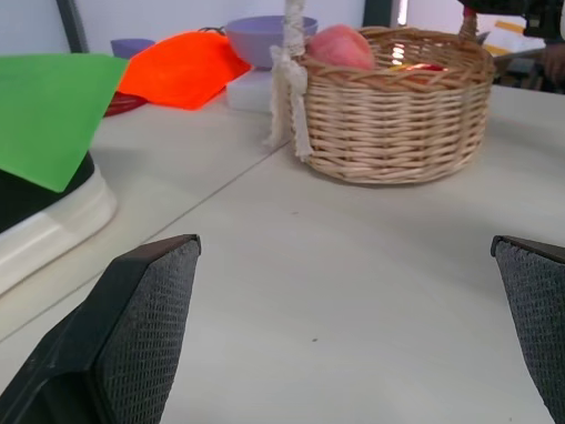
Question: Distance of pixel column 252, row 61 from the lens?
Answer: 62.7 centimeters

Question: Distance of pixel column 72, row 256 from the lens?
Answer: 33.1 centimeters

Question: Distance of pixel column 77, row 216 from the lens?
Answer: 33.6 centimeters

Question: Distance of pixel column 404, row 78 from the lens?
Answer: 34.2 centimeters

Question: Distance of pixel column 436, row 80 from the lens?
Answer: 34.4 centimeters

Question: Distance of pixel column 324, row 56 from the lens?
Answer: 41.3 centimeters

